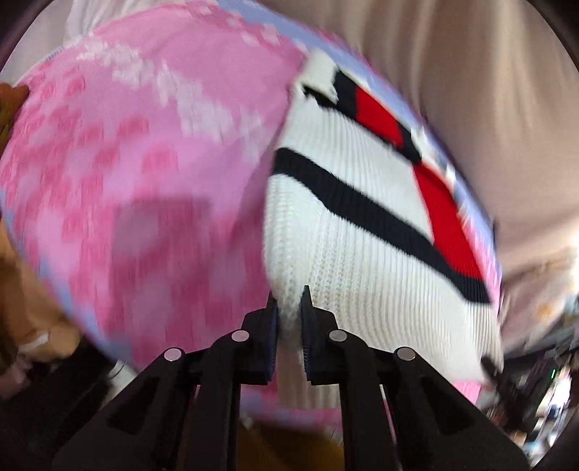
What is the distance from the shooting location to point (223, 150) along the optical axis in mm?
219

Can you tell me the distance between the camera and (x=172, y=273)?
170 mm

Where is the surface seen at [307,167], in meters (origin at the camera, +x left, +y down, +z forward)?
(-0.017, -0.063, 0.198)

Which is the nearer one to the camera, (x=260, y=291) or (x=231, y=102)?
(x=260, y=291)

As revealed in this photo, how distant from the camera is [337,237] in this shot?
180 millimetres

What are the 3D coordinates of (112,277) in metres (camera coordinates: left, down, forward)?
(0.147, 0.034, 0.139)

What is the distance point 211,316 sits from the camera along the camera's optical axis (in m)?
0.174

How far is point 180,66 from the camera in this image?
217mm

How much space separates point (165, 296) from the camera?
6.31 inches

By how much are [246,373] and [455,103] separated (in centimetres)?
70.3

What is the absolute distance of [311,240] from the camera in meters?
0.162

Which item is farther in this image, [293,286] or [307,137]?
[307,137]

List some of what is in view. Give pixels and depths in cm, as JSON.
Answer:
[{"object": "pink patterned cloth", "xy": [127, 163], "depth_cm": 16.6}, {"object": "white ribbed knit sweater", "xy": [362, 254], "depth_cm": 18.5}]

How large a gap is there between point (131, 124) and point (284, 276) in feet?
0.751

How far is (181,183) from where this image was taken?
18.9cm

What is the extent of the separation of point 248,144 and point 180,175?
88 mm

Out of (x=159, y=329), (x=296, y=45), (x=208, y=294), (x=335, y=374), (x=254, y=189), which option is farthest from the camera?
(x=296, y=45)

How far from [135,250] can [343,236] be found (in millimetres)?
178
